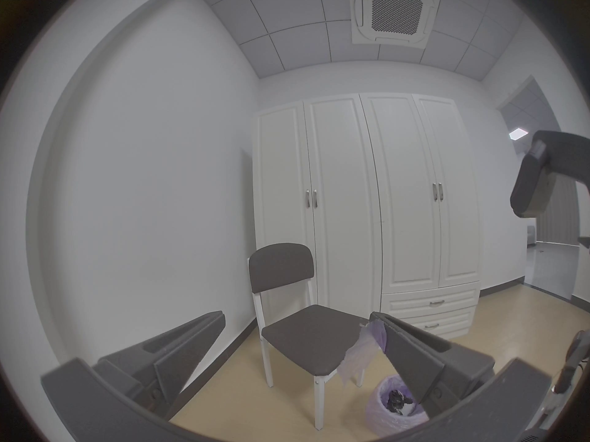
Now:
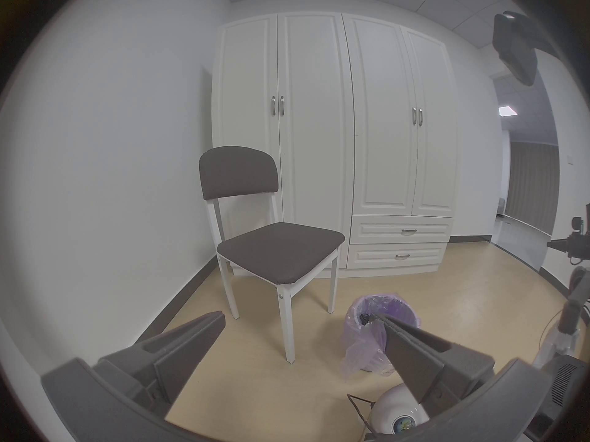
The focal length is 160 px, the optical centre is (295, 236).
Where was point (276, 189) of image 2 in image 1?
[312, 275]
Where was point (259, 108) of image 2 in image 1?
[295, 201]
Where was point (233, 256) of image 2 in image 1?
[276, 344]
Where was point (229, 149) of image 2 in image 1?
[273, 248]
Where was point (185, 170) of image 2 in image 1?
[230, 249]
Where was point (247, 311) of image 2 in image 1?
[280, 381]
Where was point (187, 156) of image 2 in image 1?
[232, 236]
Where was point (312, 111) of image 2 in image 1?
[342, 203]
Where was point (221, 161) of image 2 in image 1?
[266, 260]
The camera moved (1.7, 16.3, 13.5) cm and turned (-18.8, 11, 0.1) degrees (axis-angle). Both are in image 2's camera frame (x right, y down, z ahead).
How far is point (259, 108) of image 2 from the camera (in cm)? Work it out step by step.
In image 1: (295, 201)
Lens distortion: too large to triangulate
Depth ≈ 70.6 cm
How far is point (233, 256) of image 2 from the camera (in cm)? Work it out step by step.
In image 1: (276, 344)
Lens distortion: too large to triangulate
Depth ≈ 48.9 cm
